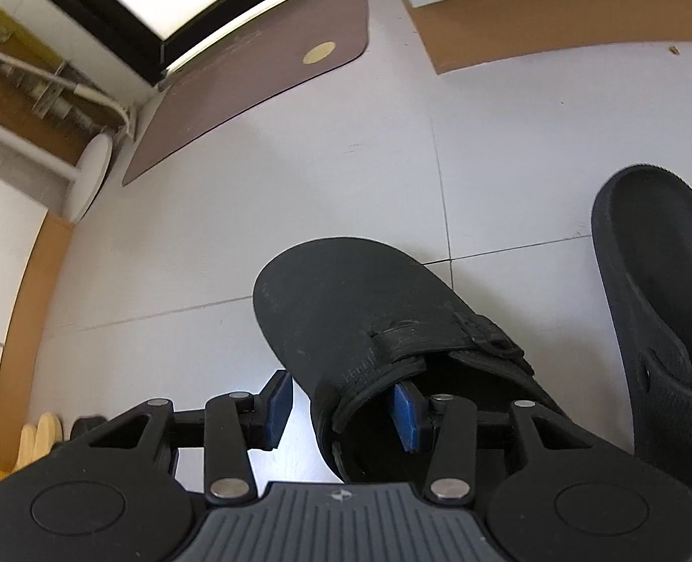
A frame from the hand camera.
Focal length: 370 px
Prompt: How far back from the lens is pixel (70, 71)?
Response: From where the picture was taken, pixel (70, 71) is about 717 mm away.

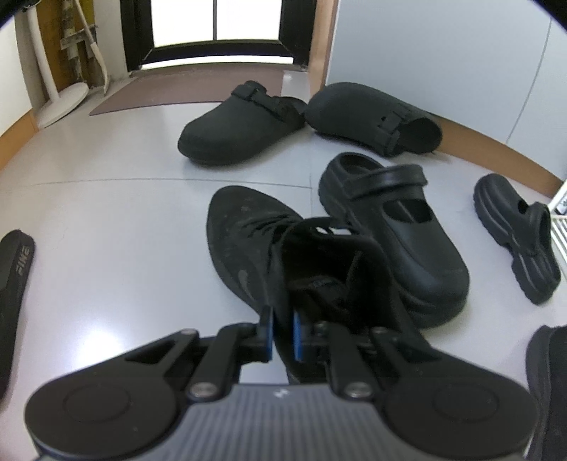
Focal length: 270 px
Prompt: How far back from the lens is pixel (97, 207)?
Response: From where the picture was taken, pixel (97, 207) is about 319 mm away.

